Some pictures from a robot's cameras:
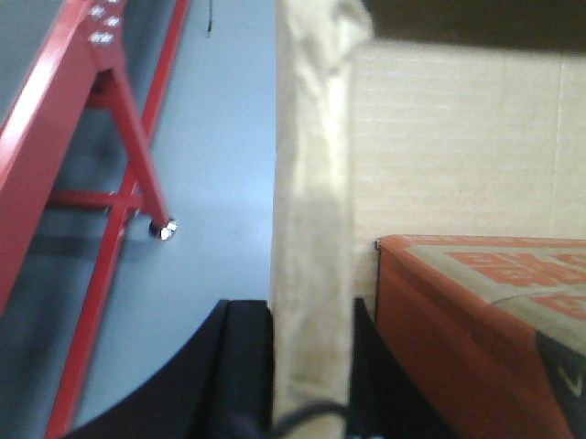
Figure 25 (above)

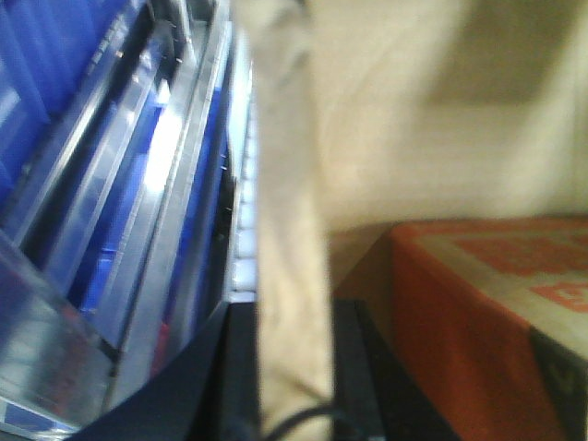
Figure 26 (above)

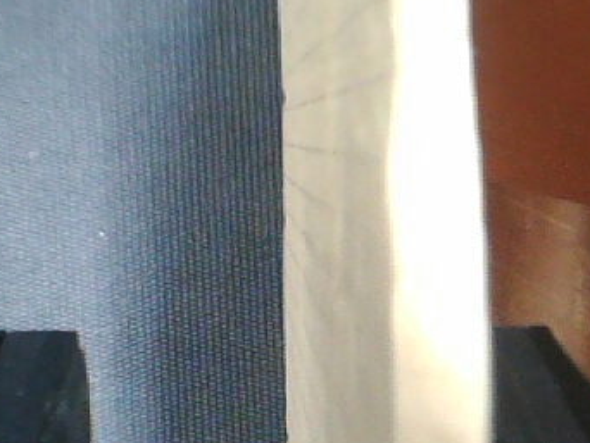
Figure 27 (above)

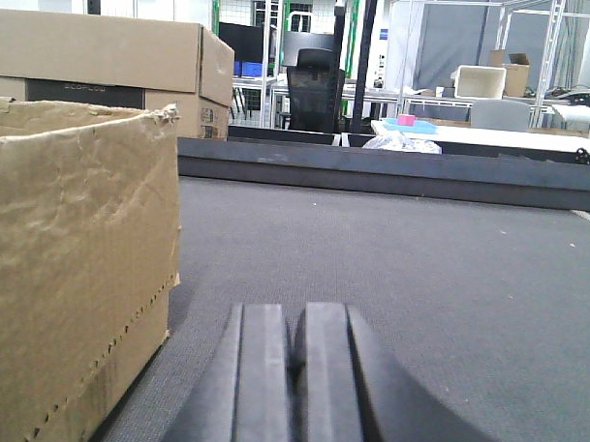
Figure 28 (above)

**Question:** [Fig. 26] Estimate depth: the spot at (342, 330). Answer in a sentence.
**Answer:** The spot at (342, 330) lies at roughly 92 millimeters from the camera.

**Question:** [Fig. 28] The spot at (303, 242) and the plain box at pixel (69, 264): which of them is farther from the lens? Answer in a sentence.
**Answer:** Of the spot at (303, 242) and the plain box at pixel (69, 264), the one with the larger depth is the spot at (303, 242).

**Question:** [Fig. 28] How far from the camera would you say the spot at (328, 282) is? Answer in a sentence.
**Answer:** The spot at (328, 282) lies at roughly 549 millimeters from the camera.

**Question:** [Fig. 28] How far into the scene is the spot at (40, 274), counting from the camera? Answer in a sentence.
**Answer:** The spot at (40, 274) lies at roughly 221 millimeters from the camera.

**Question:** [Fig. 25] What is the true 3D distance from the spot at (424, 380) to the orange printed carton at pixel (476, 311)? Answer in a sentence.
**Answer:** The actual distance between the spot at (424, 380) and the orange printed carton at pixel (476, 311) is close to 69 millimeters.

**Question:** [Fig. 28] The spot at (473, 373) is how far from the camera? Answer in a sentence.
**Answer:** Along the camera's viewing axis, the spot at (473, 373) is 402 millimeters out.

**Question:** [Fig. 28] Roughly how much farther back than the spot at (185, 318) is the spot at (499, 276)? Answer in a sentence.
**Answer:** Depth-wise, the spot at (499, 276) exceeds the spot at (185, 318) by 141 millimeters.

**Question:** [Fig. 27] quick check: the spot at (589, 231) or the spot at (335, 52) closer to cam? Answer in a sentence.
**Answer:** Of the spot at (589, 231) and the spot at (335, 52), the one in front from the camera's view is the spot at (335, 52).

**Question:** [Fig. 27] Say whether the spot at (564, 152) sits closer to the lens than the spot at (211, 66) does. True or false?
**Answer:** True.

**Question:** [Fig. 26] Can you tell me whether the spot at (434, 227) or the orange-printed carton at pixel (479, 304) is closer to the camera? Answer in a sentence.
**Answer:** Out of the spot at (434, 227) and the orange-printed carton at pixel (479, 304), closest to the camera is the orange-printed carton at pixel (479, 304).

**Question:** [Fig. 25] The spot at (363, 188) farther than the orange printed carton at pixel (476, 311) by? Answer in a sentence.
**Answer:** The depth gap between the orange printed carton at pixel (476, 311) and the farther spot at (363, 188) is 71 millimeters.

